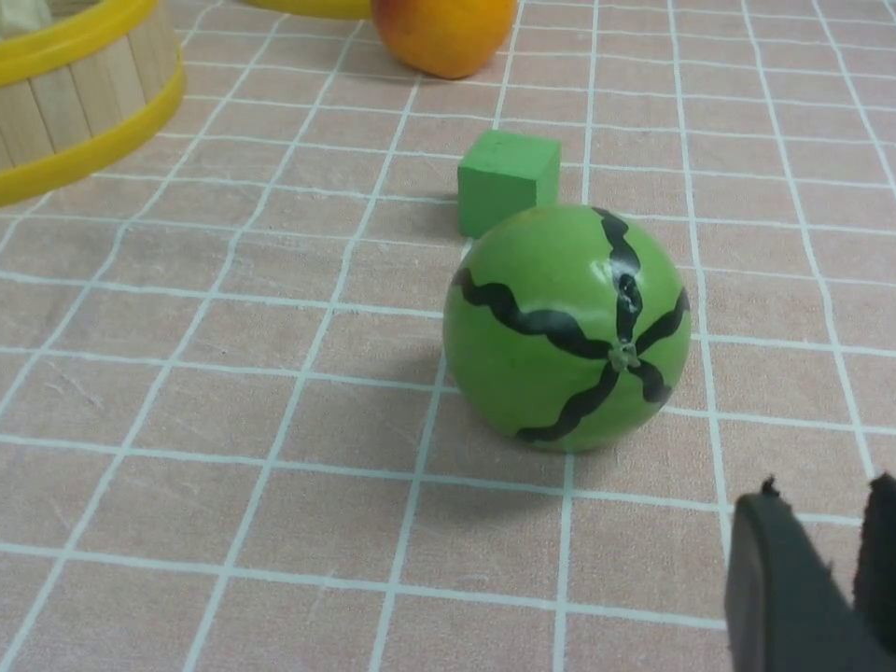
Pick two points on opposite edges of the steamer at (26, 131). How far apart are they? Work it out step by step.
Physical size: about 7.0 cm
Edges: (1, 41), (44, 192)
Size in pixels = sqrt((44 - 1)^2 + (192 - 41)^2) = 157 px
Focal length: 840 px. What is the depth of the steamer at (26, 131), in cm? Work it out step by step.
Depth = focal length * physical size / size in pixels = 840 * 7.0 / 157 = 37.5 cm
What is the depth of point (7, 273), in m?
0.35
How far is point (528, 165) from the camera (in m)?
0.35
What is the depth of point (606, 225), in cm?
24.7
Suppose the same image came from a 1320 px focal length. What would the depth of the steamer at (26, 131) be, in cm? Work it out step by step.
Depth = focal length * physical size / size in pixels = 1320 * 7.0 / 157 = 58.9 cm
